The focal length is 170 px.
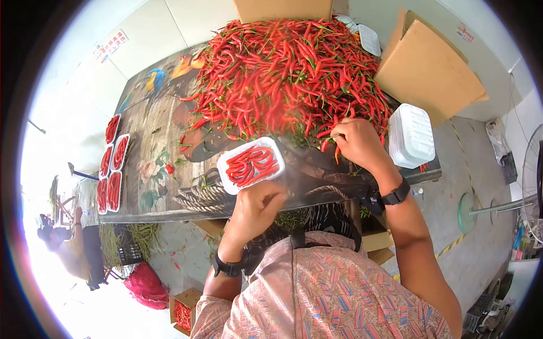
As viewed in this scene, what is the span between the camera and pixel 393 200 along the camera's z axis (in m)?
0.261

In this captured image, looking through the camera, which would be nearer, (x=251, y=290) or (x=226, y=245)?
(x=251, y=290)

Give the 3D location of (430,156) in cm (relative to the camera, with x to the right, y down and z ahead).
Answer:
(32.0, -5.3, 28.9)

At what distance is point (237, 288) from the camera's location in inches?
11.52

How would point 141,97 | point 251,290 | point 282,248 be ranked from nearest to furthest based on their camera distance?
point 251,290 → point 282,248 → point 141,97

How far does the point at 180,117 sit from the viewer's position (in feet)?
1.344

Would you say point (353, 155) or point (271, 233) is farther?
point (271, 233)

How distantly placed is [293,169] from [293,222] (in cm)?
73.4

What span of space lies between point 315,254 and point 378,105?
403 mm

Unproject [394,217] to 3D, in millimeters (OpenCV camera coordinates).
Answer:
(197, 69, 271)

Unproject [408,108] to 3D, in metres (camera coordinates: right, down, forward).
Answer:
(0.278, -0.163, 0.302)

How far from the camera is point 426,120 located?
0.296m

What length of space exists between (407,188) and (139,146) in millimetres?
707

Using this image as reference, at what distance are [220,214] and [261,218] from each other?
0.459ft

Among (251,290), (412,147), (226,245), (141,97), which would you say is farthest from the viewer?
(141,97)

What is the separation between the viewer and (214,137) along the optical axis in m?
0.393

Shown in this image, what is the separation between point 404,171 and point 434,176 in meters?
0.125

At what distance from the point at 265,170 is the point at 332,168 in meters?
0.144

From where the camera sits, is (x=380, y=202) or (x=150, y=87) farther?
(x=150, y=87)

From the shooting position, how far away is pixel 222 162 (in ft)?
1.192

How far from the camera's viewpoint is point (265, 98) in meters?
0.362

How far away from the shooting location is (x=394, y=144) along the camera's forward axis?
35.4cm

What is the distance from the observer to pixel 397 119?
33.1 centimetres
